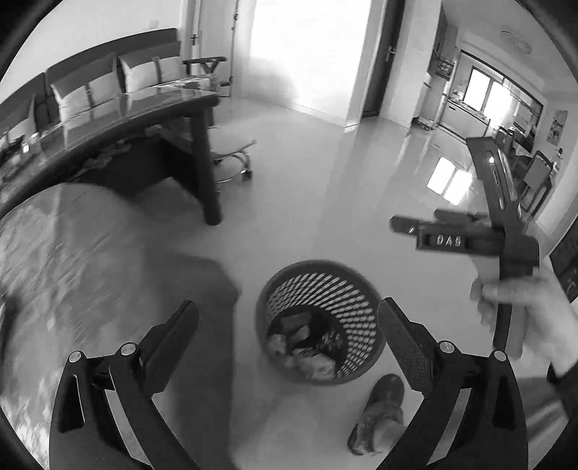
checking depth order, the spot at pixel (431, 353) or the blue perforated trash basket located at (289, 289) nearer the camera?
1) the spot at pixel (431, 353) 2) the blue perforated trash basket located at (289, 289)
1) the spot at pixel (431, 353)
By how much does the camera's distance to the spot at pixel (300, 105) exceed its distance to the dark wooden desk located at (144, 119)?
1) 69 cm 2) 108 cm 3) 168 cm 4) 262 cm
3) 168 cm
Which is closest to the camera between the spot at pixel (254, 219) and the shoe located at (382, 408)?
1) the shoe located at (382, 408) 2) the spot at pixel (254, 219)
1) the shoe located at (382, 408)
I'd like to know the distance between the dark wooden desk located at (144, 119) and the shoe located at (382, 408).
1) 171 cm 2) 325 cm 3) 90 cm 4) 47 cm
3) 90 cm
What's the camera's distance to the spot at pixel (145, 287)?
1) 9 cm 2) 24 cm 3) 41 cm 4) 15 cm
4) 15 cm
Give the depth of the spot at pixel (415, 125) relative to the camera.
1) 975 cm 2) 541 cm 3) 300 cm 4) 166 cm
3) 300 cm
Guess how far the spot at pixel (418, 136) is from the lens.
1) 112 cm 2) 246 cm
2) 246 cm
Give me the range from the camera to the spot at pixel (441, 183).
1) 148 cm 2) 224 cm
1) 148 cm
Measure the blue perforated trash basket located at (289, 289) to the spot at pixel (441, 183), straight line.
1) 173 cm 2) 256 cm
1) 173 cm
